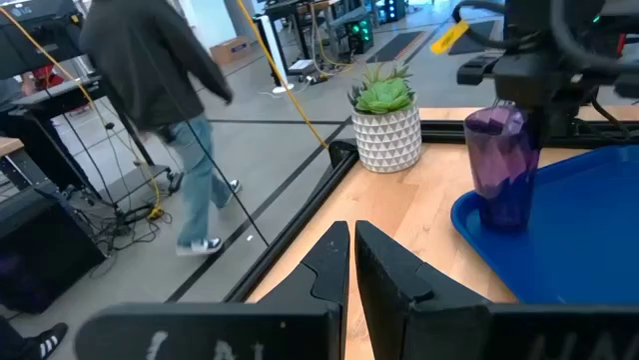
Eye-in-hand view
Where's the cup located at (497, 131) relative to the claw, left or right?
right
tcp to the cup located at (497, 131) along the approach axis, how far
approximately 29.7 cm
